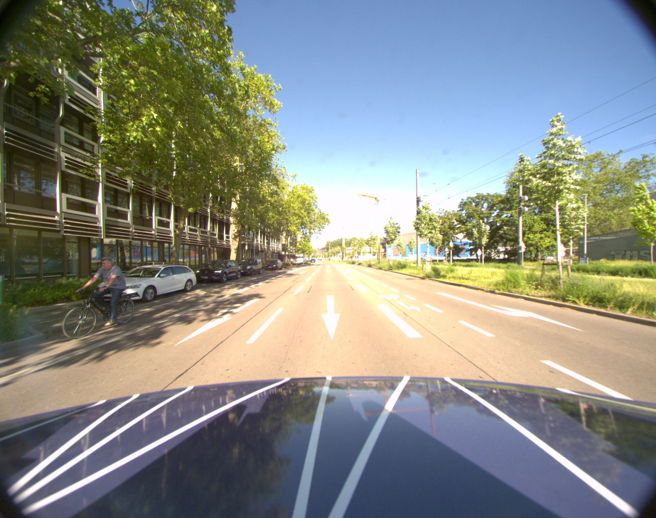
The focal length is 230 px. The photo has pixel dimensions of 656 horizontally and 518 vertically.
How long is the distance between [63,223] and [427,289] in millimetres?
21171

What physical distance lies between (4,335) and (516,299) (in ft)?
43.1

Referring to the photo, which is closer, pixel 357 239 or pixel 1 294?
pixel 1 294

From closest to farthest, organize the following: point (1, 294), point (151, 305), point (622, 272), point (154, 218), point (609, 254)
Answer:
1. point (1, 294)
2. point (151, 305)
3. point (622, 272)
4. point (154, 218)
5. point (609, 254)

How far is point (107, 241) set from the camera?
18.5 m

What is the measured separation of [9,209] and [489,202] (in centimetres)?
6636

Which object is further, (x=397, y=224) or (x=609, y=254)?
(x=609, y=254)

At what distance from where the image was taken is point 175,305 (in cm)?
936

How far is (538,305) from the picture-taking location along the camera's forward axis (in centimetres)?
670

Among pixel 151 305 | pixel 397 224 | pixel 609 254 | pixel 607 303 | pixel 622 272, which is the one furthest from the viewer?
pixel 609 254

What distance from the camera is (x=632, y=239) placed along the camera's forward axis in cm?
2999

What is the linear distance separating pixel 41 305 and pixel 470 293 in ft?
53.2

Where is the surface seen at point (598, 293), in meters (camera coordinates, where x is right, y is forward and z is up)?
(8.26, 7.06, -0.97)

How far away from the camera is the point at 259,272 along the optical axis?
23866 millimetres

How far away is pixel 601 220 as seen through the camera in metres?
41.1

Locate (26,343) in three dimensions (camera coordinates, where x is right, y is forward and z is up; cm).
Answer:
(-660, 502, -179)

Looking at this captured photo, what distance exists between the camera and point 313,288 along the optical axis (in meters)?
12.9

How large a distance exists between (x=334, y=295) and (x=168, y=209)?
23905 millimetres

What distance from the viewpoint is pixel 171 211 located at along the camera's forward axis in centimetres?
2729

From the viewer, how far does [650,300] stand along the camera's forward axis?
6.71m

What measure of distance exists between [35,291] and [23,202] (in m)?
7.69

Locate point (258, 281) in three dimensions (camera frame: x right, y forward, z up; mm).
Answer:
(-5386, 17404, -1540)

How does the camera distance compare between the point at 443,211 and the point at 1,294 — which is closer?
the point at 1,294
